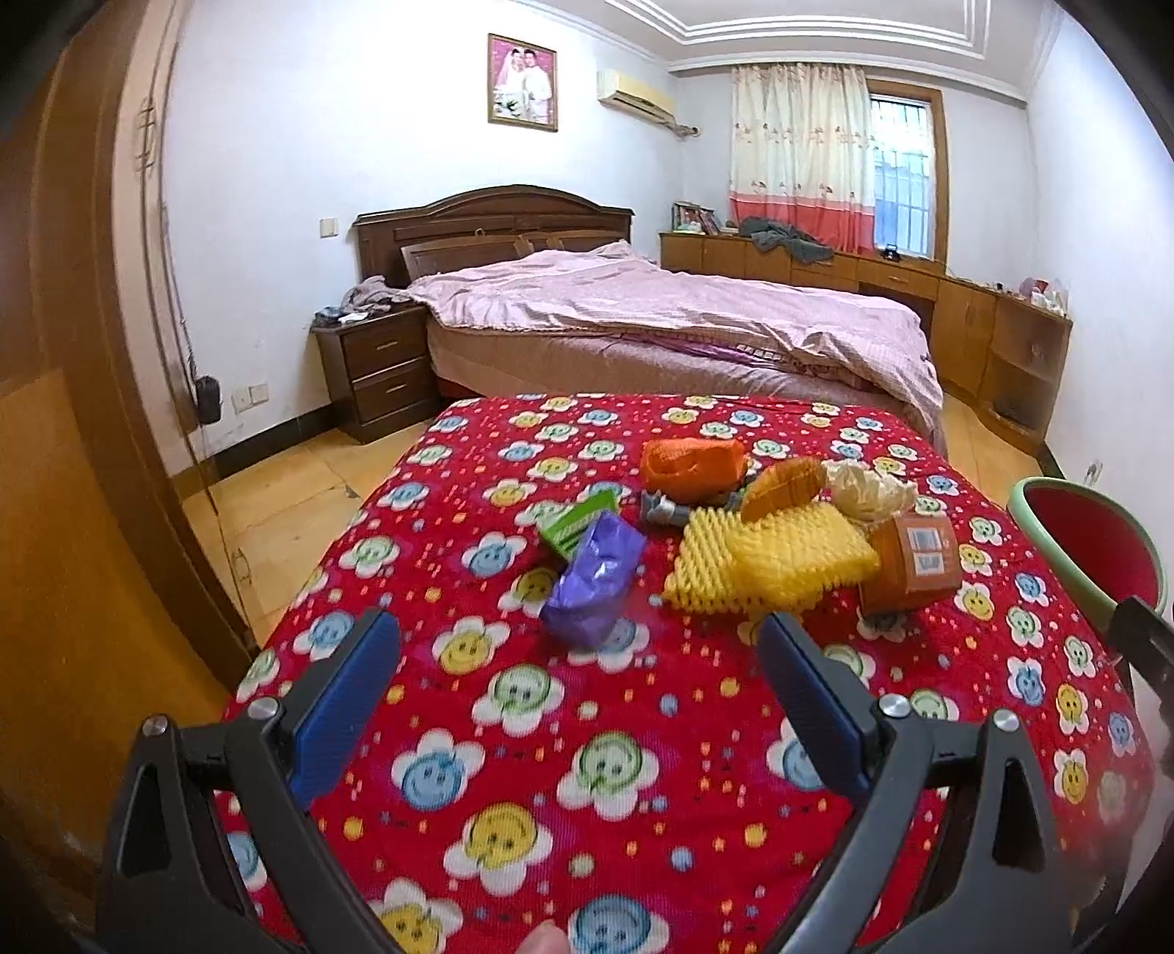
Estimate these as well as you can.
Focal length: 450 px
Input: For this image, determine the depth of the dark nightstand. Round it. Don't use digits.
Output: sixty-six inches
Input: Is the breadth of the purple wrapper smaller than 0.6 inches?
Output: no
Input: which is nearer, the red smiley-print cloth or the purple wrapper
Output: the red smiley-print cloth
